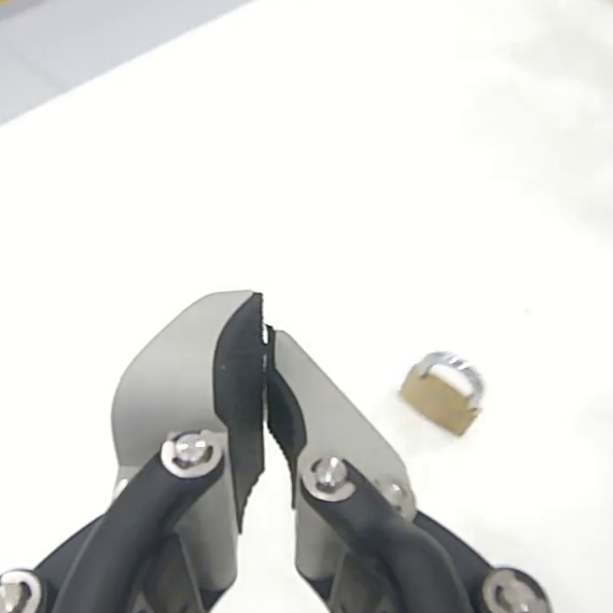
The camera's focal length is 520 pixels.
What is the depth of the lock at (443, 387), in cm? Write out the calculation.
Physical size ≈ 4.3 cm
Edges: (413, 366), (479, 413)
Size in the image = sqrt((479 - 413)^2 + (413 - 366)^2) = 81 px
Distance = focal length * physical size / size in the image = 520 * 4.3 / 81 = 27.6 cm
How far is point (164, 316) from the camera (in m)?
0.354
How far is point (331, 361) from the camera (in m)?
0.333
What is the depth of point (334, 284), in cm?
36.5
